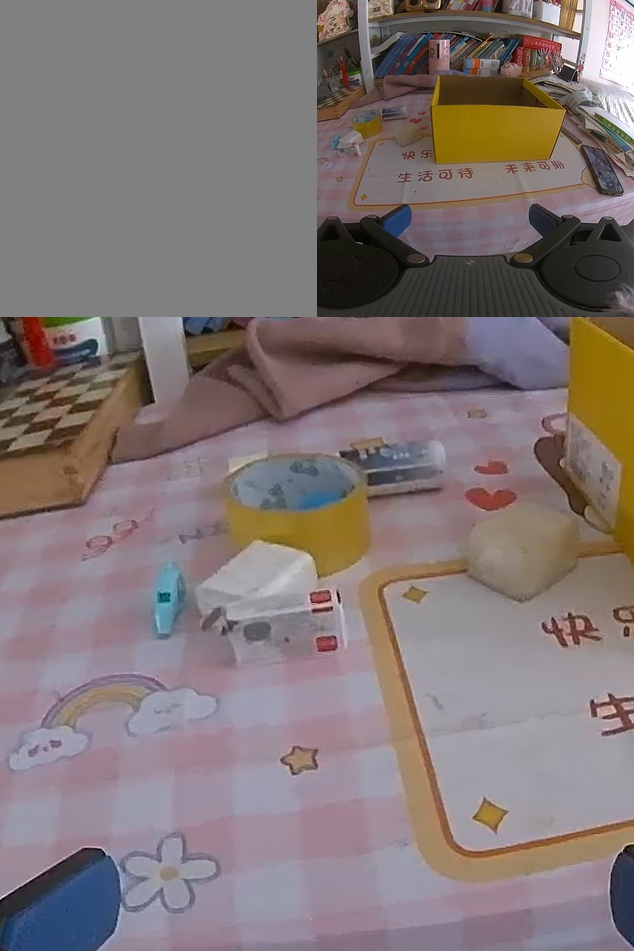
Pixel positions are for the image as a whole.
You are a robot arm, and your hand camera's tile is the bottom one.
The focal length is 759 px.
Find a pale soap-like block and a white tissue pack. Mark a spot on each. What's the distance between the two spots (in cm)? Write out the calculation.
Pale soap-like block: pixel (524, 549), depth ≈ 40.1 cm
White tissue pack: pixel (257, 580), depth ≈ 39.2 cm
Offset across the image ≈ 14.3 cm
Depth offset = 40.1 - 39.2 = 0.9 cm
Total distance = sqrt(offset across the image^2 + depth offset^2) = sqrt(14.3^2 + 0.9^2) = 14.3 cm
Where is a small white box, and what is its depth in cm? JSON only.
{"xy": [287, 628], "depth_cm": 36.7}
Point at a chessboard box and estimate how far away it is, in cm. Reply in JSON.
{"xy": [32, 446], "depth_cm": 52.6}
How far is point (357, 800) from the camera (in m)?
0.308
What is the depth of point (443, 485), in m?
0.518
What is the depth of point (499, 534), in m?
0.407
